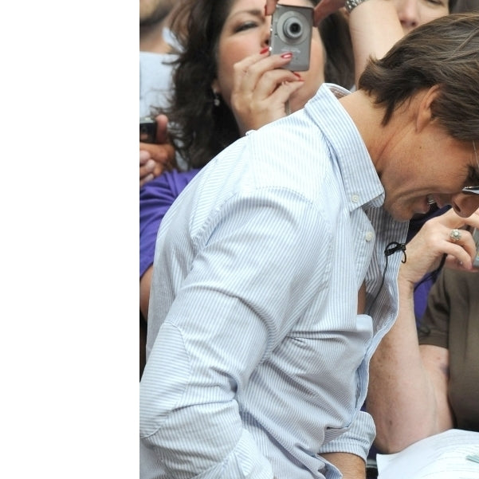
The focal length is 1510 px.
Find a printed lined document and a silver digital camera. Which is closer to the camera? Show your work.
Printed lined document: pixel (454, 472), depth ≈ 214.4 cm
Silver digital camera: pixel (292, 34), depth ≈ 248.4 cm
Compare the depths: 214.4 < 248.4
Closer: printed lined document
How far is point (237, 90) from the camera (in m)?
2.508
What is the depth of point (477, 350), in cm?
241.6
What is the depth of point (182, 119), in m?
2.645
